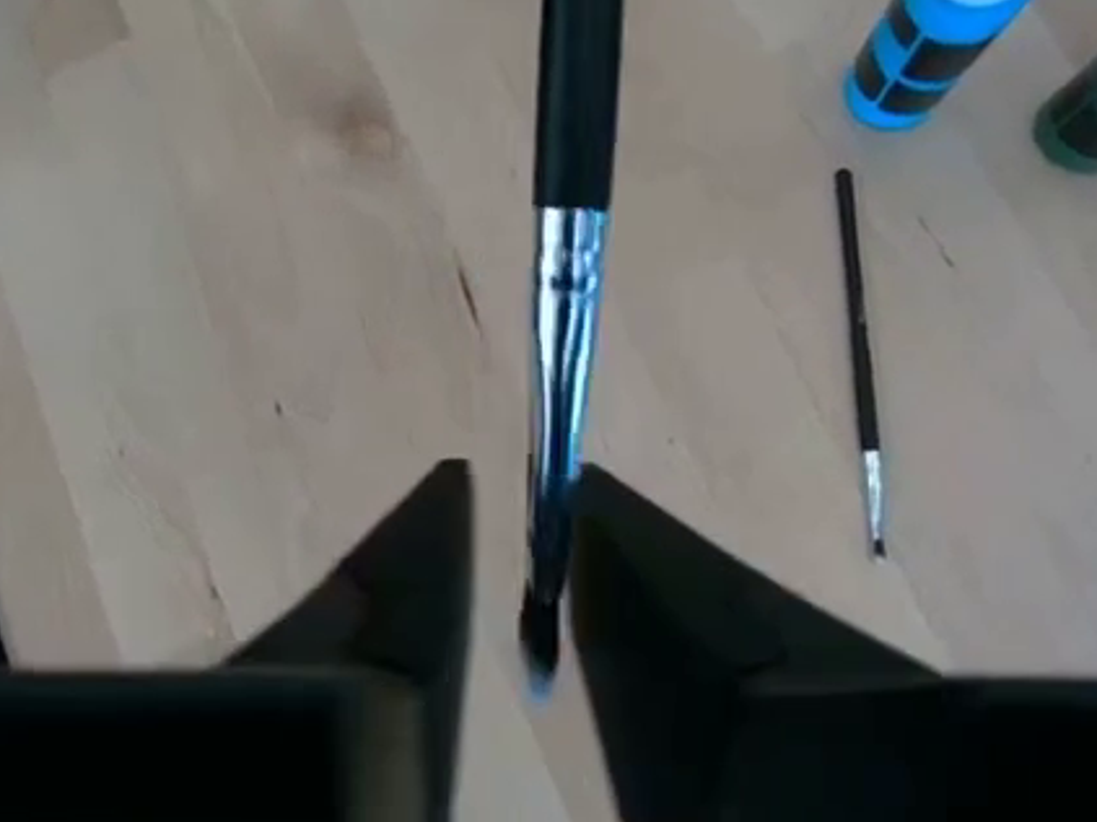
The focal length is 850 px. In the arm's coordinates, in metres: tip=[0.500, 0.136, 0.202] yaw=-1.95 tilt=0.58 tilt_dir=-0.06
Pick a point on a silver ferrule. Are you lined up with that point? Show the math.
Silver ferrule: at (571, 229)
Spot straight below the gripper: (587, 508)
Error right in the image: about 0.008 m
Error up in the image: about 0.026 m
Image right, in the arm's axes = (cos(yaw), sin(yaw)) = (cos(-1.95), sin(-1.95)) = (-0.370, -0.929)
Image up, in the arm's axes = (-sin(yaw), cos(yaw)) = (0.929, -0.370)
Move = error right * image right + error up * image up = 0.008 * (-0.370, -0.929) + 0.026 * (0.929, -0.370) = (0.021, -0.017) m
Goal = tip + move = (0.500, 0.136) + (0.021, -0.017) = (0.521, 0.119) m
Length of the move = sqrt(0.021^2 + (-0.017)^2) = 0.027 m
Lined up (within 0.02 m)? 0.027 >= 0.02, so no
